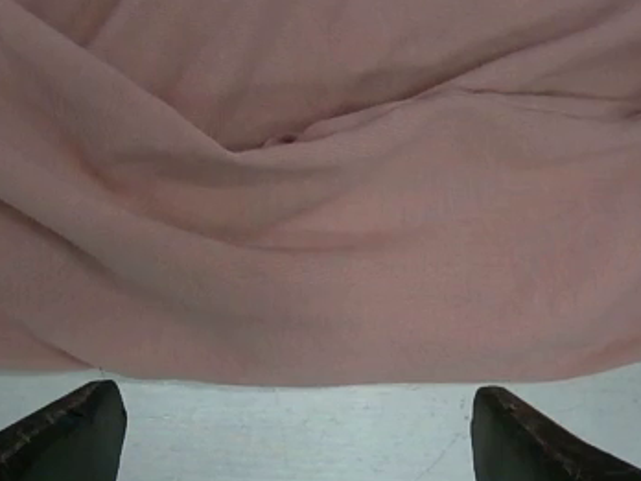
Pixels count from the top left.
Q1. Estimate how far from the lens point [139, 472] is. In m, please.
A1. 0.240 m

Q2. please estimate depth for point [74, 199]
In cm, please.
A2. 19.7 cm

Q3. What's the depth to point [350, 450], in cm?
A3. 26.2 cm

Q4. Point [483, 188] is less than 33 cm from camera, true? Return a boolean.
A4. true

